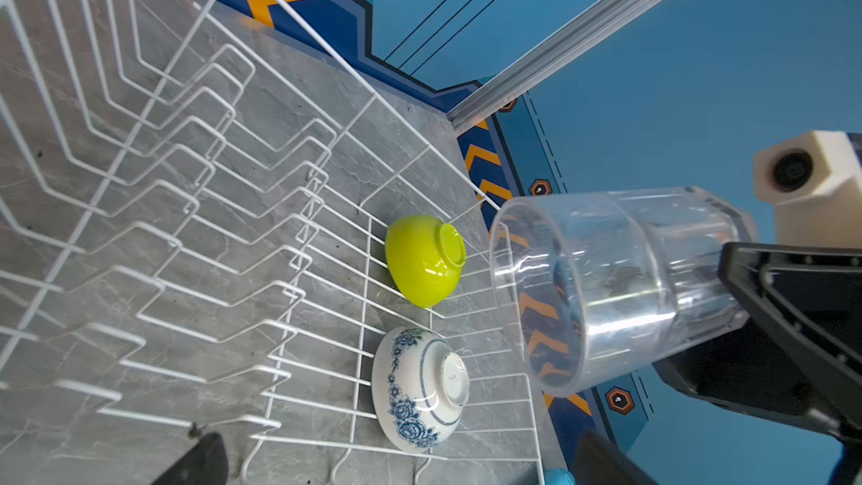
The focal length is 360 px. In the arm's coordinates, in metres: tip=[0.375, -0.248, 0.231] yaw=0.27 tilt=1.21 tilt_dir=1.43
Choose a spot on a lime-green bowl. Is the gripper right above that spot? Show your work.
Lime-green bowl: pixel (425, 250)
Going straight down, the gripper lands at: (137, 477)
Gap right in the picture ~ 0.193 m
Gap up in the picture ~ 0.206 m
Picture right, in the arm's axes = (cos(yaw), sin(yaw)) = (cos(0.27), sin(0.27)) = (0.964, 0.267)
Picture up, in the arm's axes = (-sin(yaw), cos(yaw)) = (-0.267, 0.964)
Move = gap right * picture right + gap up * picture up = 0.193 * (0.964, 0.267) + 0.206 * (-0.267, 0.964) = (0.131, 0.250) m
Goal = tip + move = (0.375, -0.248) + (0.131, 0.250) = (0.506, 0.002) m
Distance to move = sqrt(0.131**2 + 0.250**2) = 0.282 m
Lined up (within 0.02 m)? 0.282 >= 0.02, so no
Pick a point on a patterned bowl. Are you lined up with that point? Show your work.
Patterned bowl: pixel (418, 373)
Going straight down, the gripper lands at: (137, 477)
Gap right in the picture ~ 0.181 m
Gap up in the picture ~ 0.078 m
Picture right, in the arm's axes = (cos(yaw), sin(yaw)) = (cos(0.27), sin(0.27)) = (0.964, 0.267)
Picture up, in the arm's axes = (-sin(yaw), cos(yaw)) = (-0.267, 0.964)
Move = gap right * picture right + gap up * picture up = 0.181 * (0.964, 0.267) + 0.078 * (-0.267, 0.964) = (0.154, 0.124) m
Goal = tip + move = (0.375, -0.248) + (0.154, 0.124) = (0.529, -0.124) m
Distance to move = sqrt(0.154**2 + 0.124**2) = 0.198 m
Lined up (within 0.02 m)? 0.198 >= 0.02, so no
